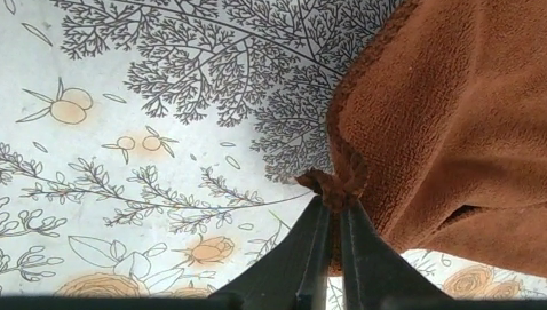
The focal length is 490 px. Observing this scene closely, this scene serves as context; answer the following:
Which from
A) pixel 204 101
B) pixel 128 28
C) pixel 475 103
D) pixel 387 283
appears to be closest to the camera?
pixel 387 283

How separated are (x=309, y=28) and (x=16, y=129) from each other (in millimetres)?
106

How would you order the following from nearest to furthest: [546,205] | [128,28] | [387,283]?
[387,283] < [128,28] < [546,205]

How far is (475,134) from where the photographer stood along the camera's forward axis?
222 millimetres

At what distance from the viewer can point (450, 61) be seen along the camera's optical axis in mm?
186

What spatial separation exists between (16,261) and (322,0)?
161mm

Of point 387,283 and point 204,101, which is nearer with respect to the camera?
point 387,283

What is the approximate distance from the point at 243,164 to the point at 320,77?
49 mm

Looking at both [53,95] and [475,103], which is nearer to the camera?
[53,95]

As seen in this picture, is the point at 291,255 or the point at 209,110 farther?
the point at 209,110

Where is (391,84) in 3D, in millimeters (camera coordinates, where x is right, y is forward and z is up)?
(47, 191, 28)

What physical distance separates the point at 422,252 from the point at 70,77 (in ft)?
0.661

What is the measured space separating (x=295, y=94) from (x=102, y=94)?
69mm

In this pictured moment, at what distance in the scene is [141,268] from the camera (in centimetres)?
23.5

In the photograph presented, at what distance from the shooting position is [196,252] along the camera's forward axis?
0.774ft

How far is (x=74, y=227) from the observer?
0.211 meters

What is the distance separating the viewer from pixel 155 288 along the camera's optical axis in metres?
0.245

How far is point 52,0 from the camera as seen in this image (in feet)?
0.509

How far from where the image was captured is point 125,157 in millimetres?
195

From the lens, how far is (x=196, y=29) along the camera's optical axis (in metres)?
0.169

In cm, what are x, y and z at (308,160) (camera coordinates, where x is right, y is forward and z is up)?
(1.6, 21.5, -0.2)

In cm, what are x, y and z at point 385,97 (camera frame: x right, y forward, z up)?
(4.5, 19.4, 2.3)

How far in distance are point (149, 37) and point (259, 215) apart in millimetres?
97
